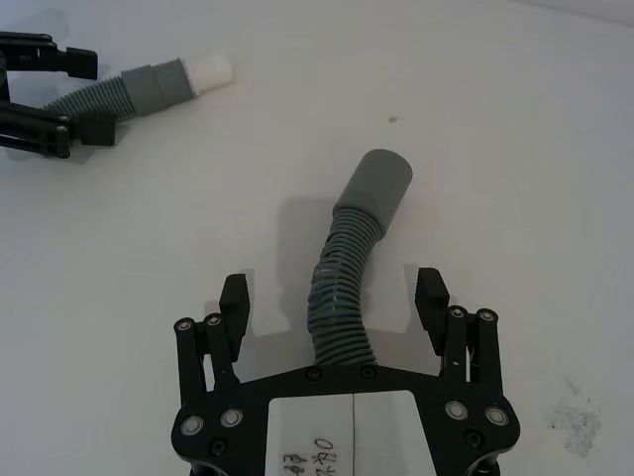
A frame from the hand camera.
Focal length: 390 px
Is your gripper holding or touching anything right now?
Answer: My jaws are open and don't appear to be gripping anything, though a grey hose lies between them.
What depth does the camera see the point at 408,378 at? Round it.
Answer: The point at 408,378 sits 12 cm from the camera.
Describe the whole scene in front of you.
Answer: I'm looking down at a pale surface with a few small marks on it. A grey ribbed hose with a smooth end lies between my open black jaws. At the upper left, another black gripper is by a second grey hose, which has a white tip.
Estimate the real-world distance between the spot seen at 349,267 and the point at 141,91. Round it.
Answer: Measured point to point, the spot seen at 349,267 and the point at 141,91 are 17 cm apart.
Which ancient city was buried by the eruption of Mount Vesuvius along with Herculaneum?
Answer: Pompeii
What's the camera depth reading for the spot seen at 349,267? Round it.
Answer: The camera's distance to the spot seen at 349,267 comes out to 16 cm.
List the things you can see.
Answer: Two grey corrugated hoses, two black grippers, a white surface
